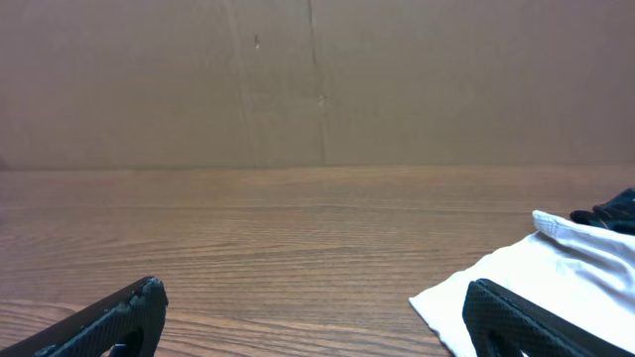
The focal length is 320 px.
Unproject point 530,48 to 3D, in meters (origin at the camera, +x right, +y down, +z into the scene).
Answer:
(0.336, -0.201, 0.497)

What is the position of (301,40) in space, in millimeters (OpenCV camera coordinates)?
(-23, -234, 548)

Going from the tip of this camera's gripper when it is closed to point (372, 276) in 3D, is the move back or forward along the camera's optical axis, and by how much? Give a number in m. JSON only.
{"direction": "forward", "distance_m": 0.262}

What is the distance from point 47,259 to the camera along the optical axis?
1.444 feet

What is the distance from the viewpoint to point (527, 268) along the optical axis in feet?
1.104

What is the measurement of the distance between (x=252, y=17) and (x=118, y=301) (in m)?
0.560

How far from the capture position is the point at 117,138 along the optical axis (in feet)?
2.299

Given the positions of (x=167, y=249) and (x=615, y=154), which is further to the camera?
(x=615, y=154)

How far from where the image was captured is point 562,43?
1.598 ft

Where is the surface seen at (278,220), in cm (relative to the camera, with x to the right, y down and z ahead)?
(-5.4, 6.5, 48.0)

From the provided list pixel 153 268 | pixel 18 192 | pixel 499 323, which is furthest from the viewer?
pixel 18 192

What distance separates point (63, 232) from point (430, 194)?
1.905 ft

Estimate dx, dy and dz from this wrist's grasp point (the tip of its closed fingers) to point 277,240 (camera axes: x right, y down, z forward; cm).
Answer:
(-5.0, 5.1, 34.1)

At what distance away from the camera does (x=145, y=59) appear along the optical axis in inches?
23.95

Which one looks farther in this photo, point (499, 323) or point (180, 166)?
point (180, 166)

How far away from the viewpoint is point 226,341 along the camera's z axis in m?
0.298

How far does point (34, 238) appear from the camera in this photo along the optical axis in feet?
1.625

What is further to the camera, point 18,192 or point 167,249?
point 18,192

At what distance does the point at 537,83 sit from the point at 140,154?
0.777m

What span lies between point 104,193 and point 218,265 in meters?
0.375

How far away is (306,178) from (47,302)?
0.403m

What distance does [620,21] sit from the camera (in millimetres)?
464

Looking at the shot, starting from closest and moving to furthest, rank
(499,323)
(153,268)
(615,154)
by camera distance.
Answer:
(499,323) → (153,268) → (615,154)

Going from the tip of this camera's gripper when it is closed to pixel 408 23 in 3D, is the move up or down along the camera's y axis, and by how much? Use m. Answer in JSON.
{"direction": "up", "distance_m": 0.280}

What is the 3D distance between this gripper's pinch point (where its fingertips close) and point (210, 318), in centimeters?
27.4

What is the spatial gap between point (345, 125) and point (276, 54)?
6.99 inches

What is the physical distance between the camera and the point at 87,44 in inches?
24.14
